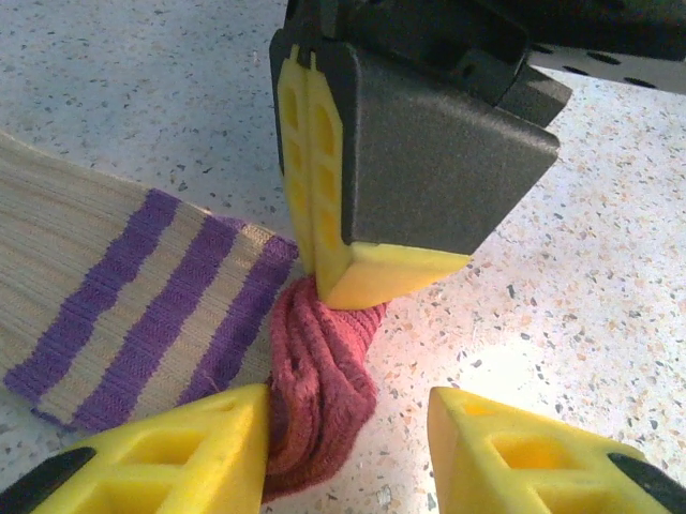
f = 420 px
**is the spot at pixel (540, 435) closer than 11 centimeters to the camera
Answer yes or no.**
Yes

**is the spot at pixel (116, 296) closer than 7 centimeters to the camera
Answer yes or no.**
No

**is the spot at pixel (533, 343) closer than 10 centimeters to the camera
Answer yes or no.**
No

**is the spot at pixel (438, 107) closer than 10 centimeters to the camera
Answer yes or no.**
Yes

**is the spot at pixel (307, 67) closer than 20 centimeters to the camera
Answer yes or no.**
Yes

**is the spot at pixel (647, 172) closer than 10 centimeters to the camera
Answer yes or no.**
No

